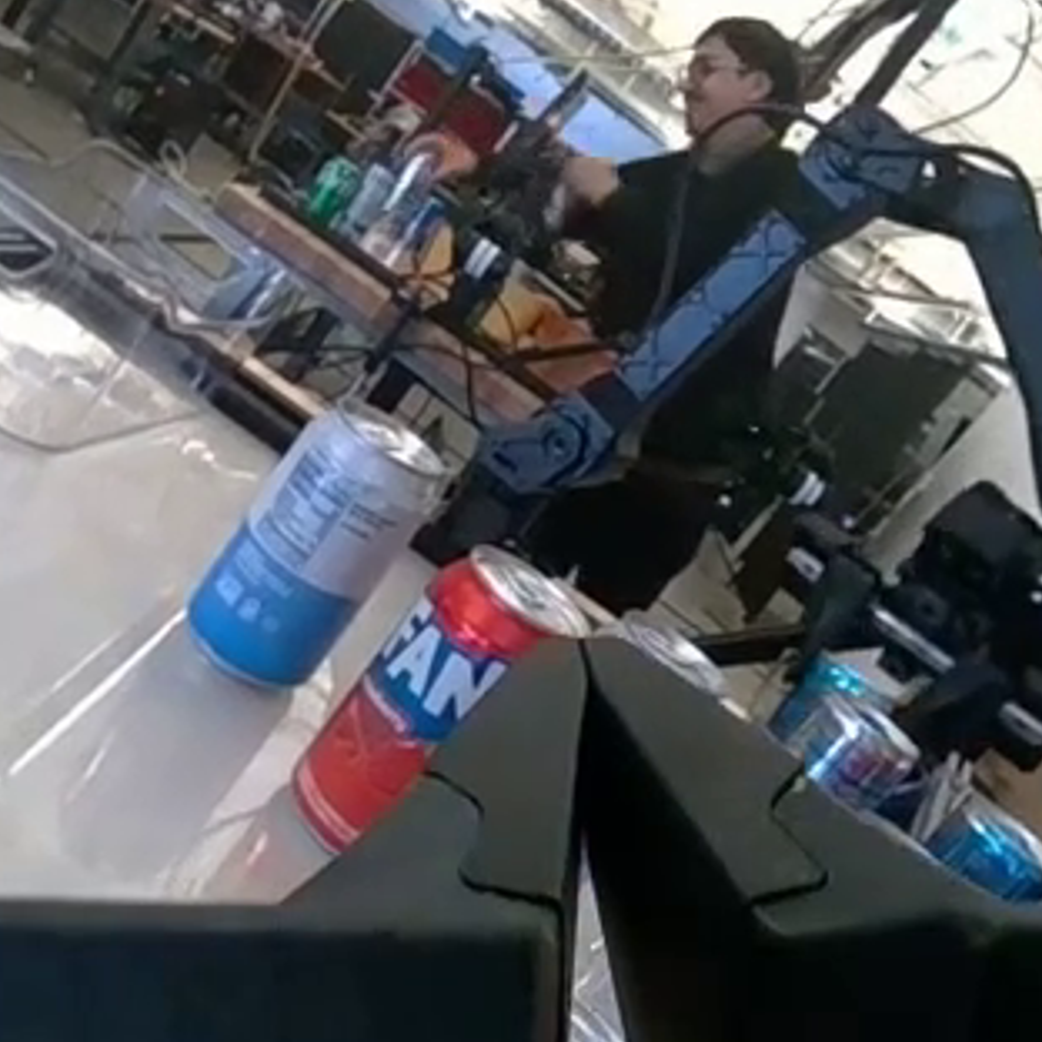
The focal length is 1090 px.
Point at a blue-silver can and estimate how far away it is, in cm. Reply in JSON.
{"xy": [345, 495], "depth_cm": 45.1}
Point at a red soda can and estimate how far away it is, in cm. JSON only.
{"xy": [489, 609], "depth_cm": 38.0}
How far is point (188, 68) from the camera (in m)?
3.86
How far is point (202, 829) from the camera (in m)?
0.36
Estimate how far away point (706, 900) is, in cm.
6.5
